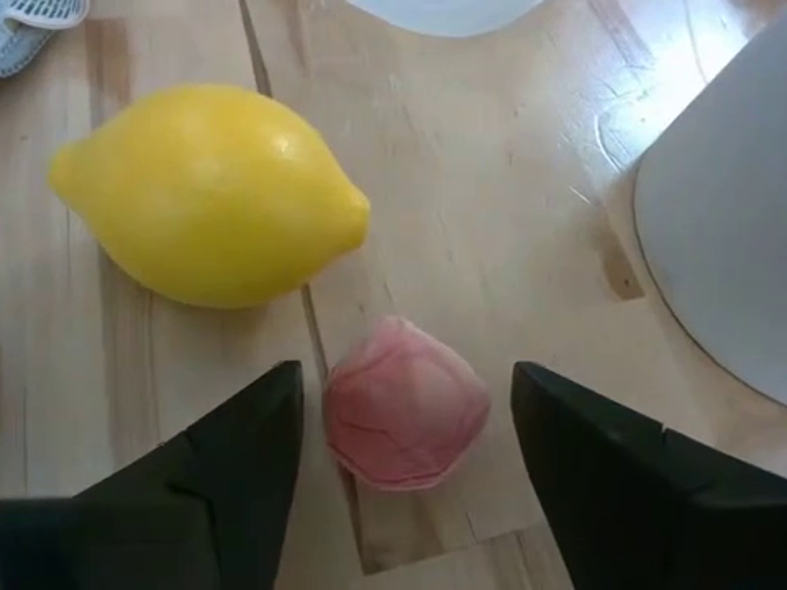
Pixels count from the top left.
### Does a 0.9 inches opening suffice to grasp the lemon across its width?
1) No
2) Yes
1) No

### Could you work out the distance between the lemon at [205, 194] and the white plant pot at [784, 230]?
1) 4 inches
2) 2 inches
3) 9 inches
1) 4 inches

